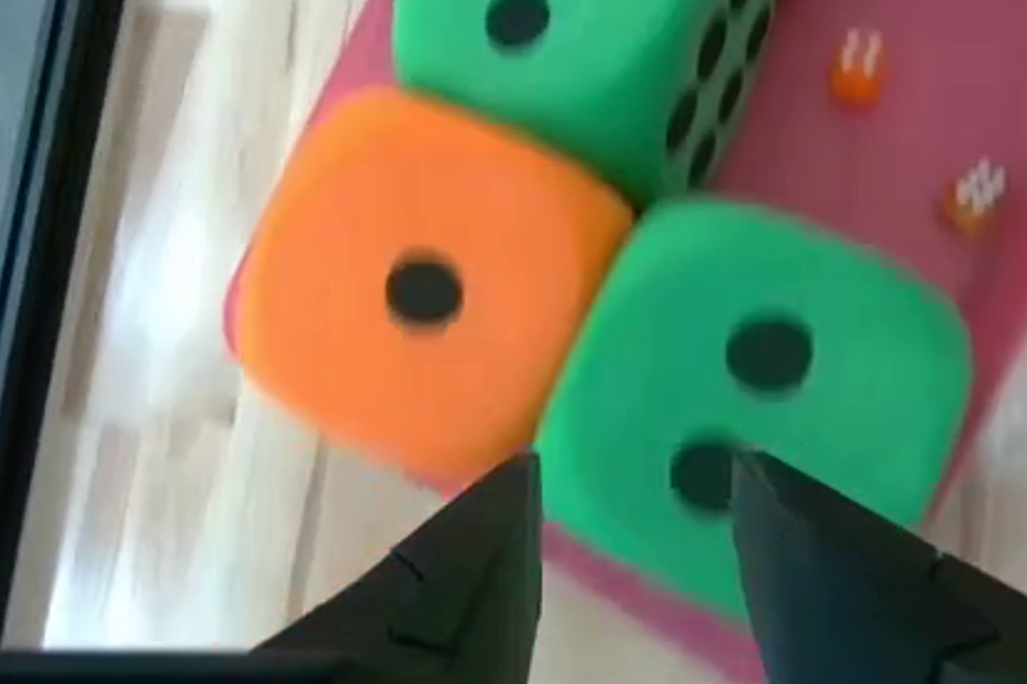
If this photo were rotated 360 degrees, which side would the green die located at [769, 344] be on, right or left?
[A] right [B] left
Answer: A
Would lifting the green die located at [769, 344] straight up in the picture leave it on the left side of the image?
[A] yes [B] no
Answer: B
